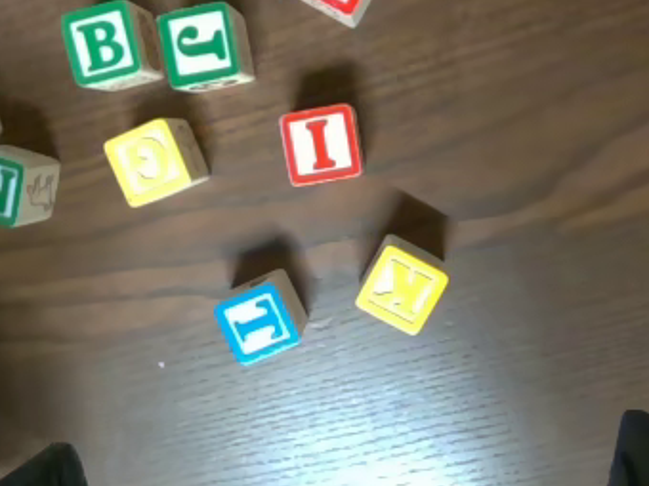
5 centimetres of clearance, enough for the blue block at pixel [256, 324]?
Yes.
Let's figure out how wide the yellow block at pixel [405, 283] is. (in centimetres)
Around 3.2 centimetres.
